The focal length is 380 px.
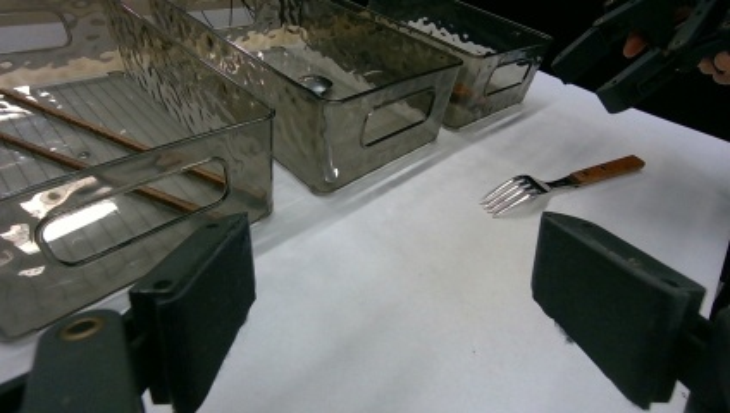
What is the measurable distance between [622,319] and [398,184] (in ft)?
0.765

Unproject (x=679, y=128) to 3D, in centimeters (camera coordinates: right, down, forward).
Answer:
(39.7, -9.9, 46.8)

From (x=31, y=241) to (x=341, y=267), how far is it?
146 mm

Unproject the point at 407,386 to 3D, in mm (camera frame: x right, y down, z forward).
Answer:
(20, 87, 181)

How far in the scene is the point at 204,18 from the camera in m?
0.414

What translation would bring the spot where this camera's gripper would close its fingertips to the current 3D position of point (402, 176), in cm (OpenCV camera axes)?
(2.1, -3.3, 19.6)

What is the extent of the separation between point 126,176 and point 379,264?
144 mm

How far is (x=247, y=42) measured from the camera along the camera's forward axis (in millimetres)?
449

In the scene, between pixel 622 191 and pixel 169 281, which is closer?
pixel 169 281

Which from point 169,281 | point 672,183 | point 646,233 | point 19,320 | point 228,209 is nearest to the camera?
point 169,281

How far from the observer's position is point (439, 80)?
0.968 feet

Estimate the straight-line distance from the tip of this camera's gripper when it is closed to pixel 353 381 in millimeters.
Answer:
102

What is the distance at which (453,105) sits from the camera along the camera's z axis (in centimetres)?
36.3

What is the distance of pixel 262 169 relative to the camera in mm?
221

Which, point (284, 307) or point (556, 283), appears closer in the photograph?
point (556, 283)

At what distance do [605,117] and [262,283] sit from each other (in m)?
0.460

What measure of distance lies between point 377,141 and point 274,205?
0.091 m

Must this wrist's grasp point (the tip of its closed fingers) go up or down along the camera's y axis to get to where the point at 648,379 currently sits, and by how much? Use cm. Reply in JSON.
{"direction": "down", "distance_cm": 2.4}

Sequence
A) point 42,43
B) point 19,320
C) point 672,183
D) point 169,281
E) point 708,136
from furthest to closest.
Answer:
point 708,136 > point 672,183 > point 42,43 > point 19,320 > point 169,281

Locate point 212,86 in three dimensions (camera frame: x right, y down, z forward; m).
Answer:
(-0.101, -0.080, 0.247)

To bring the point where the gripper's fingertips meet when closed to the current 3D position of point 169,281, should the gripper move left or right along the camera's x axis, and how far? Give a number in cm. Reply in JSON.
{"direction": "left", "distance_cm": 4.4}

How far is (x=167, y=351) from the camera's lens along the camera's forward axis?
0.209ft

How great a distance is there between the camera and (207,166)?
273 mm

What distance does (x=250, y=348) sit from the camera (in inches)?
7.23

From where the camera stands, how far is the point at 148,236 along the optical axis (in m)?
0.188

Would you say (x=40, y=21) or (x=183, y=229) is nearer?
(x=183, y=229)

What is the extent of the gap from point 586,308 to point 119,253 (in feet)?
0.643
